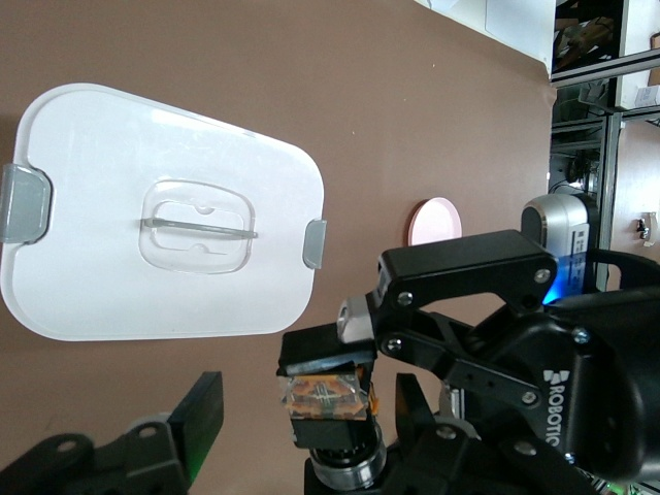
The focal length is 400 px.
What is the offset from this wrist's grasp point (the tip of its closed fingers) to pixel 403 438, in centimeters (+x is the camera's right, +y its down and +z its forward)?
(3.4, 0.1, -2.9)

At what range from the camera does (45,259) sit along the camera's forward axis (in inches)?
13.54

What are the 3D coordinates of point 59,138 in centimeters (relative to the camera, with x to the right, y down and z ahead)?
(-23.7, -9.8, 34.3)

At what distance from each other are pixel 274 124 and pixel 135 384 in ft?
1.437

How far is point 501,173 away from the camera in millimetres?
1101

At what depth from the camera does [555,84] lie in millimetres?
1253

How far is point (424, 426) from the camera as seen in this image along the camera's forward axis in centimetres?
11.8

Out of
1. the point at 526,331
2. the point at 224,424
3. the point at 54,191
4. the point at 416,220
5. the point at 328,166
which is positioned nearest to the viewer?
the point at 526,331

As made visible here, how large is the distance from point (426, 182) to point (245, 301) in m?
0.569

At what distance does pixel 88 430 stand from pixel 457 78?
97.9 centimetres

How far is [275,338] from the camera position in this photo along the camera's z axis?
0.685 metres

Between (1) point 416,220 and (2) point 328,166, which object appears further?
(1) point 416,220

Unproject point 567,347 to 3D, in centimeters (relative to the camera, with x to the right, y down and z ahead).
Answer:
(8.7, 3.5, 14.8)

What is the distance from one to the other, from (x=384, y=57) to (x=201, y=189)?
532mm

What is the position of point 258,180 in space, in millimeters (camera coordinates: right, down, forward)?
(-88, -83, 469)

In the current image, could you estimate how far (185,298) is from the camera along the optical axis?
0.427m

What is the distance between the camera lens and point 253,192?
0.466 metres

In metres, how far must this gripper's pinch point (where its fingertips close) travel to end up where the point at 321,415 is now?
0.008

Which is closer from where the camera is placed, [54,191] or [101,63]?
[54,191]

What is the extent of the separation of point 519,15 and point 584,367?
1.212 meters

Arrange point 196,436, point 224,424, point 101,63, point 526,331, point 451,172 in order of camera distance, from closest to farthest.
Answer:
point 196,436 → point 526,331 → point 101,63 → point 224,424 → point 451,172

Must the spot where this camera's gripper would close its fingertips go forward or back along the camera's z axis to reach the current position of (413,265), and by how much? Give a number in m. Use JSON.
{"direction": "back", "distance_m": 0.019}

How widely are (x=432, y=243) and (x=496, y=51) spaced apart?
3.560 ft

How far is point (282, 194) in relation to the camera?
0.490 metres

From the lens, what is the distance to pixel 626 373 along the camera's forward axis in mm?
139

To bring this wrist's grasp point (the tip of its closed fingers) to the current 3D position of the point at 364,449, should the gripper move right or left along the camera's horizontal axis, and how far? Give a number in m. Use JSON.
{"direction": "right", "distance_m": 0.024}
